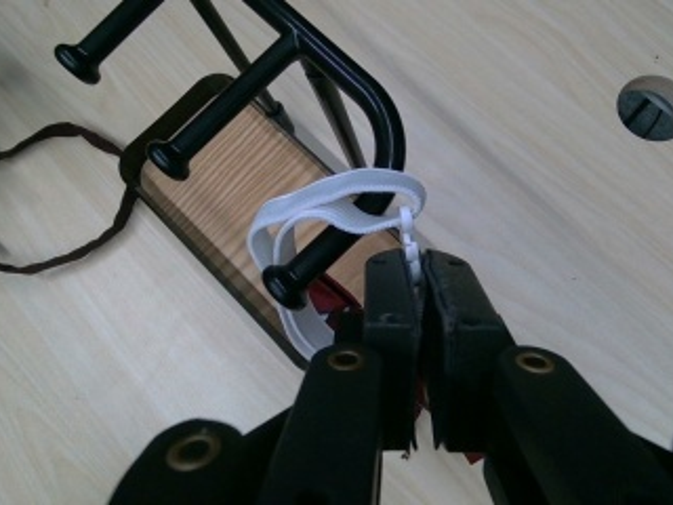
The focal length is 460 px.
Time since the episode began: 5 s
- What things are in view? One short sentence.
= A black rack with pegs on a wood-grain base, a white strap, a dark cord and a black gripper are on a pale wooden surface.
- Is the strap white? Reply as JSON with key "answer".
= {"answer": "yes"}
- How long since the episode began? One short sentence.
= It has been 5 seconds since the episode began.
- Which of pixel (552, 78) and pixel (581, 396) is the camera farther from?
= pixel (552, 78)
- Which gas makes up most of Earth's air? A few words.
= Mostly nitrogen
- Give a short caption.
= Gripper holding a white strap at a black rack
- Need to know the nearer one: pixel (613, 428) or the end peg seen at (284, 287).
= pixel (613, 428)
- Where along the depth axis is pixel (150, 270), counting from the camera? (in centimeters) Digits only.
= 32.3
